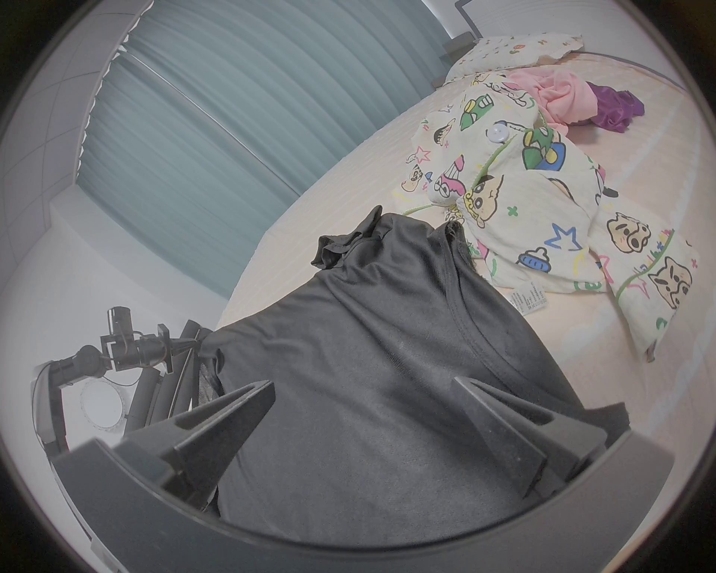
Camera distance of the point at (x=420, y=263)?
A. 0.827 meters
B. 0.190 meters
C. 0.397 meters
B
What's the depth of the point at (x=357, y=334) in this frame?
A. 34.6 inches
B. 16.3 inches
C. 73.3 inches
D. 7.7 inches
D
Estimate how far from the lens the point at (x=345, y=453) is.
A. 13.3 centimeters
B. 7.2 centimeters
A
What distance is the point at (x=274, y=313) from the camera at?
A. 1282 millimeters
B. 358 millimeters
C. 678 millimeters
B
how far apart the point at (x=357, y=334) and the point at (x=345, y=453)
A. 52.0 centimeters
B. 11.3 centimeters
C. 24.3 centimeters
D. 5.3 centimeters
B
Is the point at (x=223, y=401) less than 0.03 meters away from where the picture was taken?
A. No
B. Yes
A
